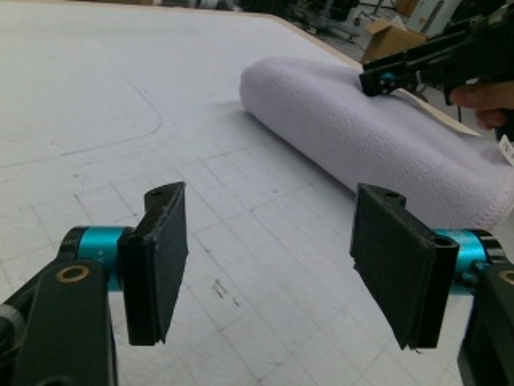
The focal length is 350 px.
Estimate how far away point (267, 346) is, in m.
0.142
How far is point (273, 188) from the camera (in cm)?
22.1
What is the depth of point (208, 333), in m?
0.139
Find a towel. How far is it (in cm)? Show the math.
Location: (375, 140)
Edges: (242, 74), (511, 208)
Size in pixels = √((511 − 242)² + (208 − 74)²) = 301 px
Real size ≈ 18.7 cm
Distance from the camera = focal length × real size / size in pixels = 350 × 18.7 / 301 = 21.7 cm
